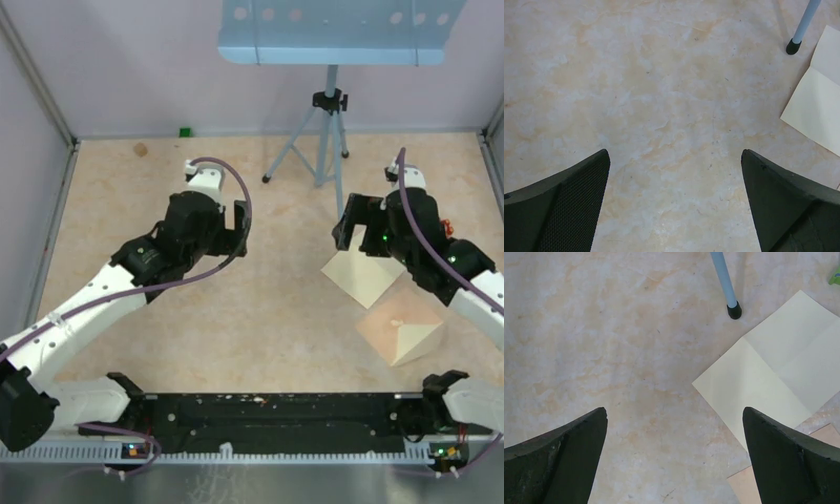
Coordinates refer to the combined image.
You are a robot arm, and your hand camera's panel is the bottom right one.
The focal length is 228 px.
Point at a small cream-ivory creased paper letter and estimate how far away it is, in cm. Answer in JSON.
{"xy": [783, 365], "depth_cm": 32.0}
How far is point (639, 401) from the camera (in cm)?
38.7
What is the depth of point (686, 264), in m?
0.379
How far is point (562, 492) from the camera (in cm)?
9.0
